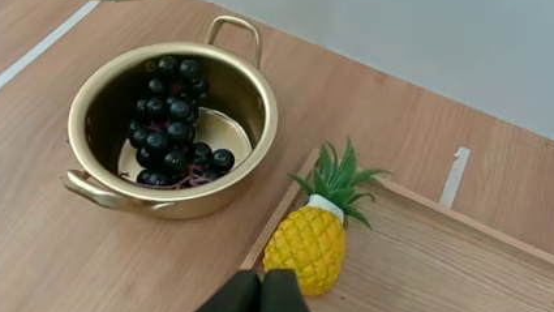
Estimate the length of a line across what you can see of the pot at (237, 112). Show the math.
Real size ≈ 15.7 cm
Edges: (138, 48), (203, 215)
Apparent size = √((203 − 138)² + (215 − 48)²) = 179 px
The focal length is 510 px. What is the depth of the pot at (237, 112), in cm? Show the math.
Distance from the camera = focal length × real size ÷ apparent size = 510 × 15.7 ÷ 179 = 44.7 cm
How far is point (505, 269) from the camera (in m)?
0.426
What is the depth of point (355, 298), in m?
0.400
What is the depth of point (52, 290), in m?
0.388
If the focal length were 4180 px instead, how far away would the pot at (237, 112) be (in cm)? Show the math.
Distance from the camera = focal length × real size ÷ apparent size = 4180 × 15.7 ÷ 179 = 366.6 cm
